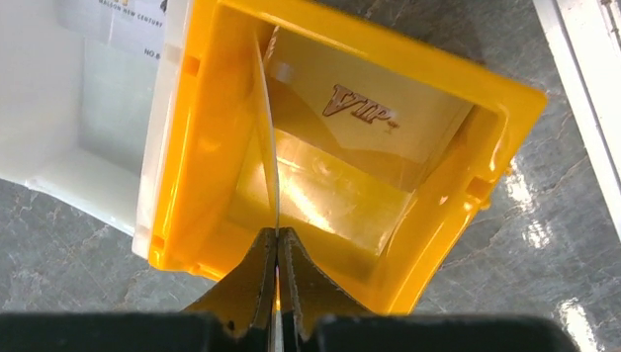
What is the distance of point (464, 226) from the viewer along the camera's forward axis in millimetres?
154

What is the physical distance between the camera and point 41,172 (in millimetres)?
261

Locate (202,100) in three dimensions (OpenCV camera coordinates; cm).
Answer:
(-4.3, -3.0, 16.6)

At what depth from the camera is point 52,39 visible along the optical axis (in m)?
0.23

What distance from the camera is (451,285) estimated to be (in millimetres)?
256

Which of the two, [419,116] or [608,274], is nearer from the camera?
[419,116]

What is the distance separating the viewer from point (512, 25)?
7.65 inches

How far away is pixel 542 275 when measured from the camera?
0.24 m

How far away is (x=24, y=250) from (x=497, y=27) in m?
0.41

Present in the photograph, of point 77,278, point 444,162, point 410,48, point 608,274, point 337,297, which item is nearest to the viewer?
point 337,297

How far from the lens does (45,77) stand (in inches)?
9.37

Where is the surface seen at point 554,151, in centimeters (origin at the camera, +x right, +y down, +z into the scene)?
(11.6, -1.1, 21.1)

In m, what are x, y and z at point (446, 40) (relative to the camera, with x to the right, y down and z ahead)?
(0.063, -0.063, 0.203)

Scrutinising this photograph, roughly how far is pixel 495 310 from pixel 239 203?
166mm

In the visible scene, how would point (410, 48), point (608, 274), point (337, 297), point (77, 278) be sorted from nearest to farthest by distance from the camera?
point (337, 297)
point (410, 48)
point (608, 274)
point (77, 278)

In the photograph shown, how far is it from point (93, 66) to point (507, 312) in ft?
0.96

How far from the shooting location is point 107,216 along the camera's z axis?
25.4cm

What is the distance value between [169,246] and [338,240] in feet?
0.35

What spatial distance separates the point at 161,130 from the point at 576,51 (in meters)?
0.18

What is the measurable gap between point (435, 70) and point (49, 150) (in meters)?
0.24

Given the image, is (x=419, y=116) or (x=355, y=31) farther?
(x=419, y=116)

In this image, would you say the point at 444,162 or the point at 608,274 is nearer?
the point at 444,162

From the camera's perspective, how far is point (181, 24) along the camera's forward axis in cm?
15.3
